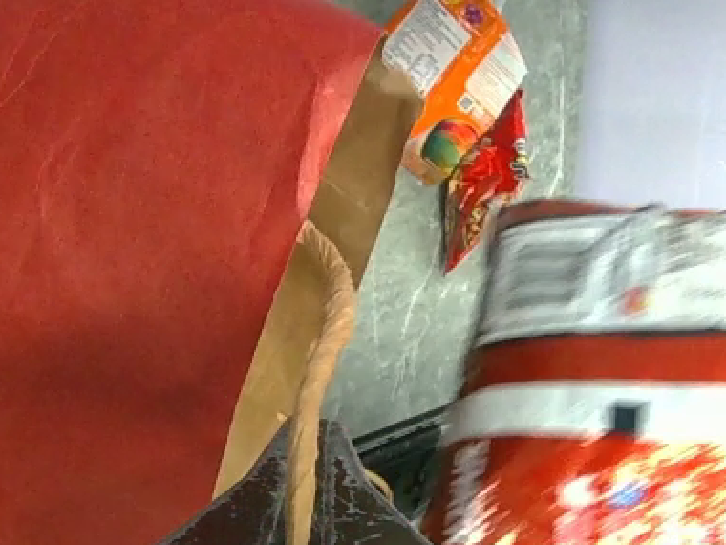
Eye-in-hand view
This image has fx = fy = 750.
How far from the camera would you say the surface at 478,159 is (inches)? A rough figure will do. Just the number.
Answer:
25
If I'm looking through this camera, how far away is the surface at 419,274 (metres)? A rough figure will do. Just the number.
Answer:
0.66
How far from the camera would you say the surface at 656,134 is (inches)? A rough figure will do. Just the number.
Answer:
32
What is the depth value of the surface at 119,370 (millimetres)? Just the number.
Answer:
157
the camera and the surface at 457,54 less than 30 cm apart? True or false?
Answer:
false
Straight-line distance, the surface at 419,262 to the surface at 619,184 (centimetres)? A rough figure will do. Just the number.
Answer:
31
